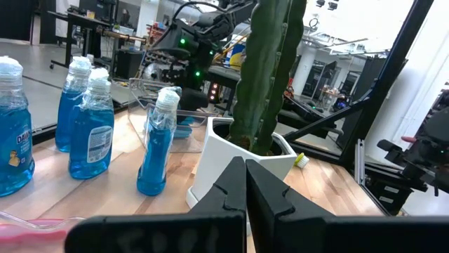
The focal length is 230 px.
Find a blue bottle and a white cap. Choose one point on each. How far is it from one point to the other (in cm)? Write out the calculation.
Blue bottle: at (91, 145), depth ≈ 34.5 cm
White cap: at (167, 100), depth ≈ 31.7 cm
Gap in the image plane ≈ 13.9 cm
Depth gap = 34.5 − 31.7 = 2.8 cm
Total distance = √(gap in the image plane² + depth gap²) = √(13.9² + 2.8²) = 14.2 cm
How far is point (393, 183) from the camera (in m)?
0.752
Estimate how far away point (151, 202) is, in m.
0.343
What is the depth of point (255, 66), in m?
0.284
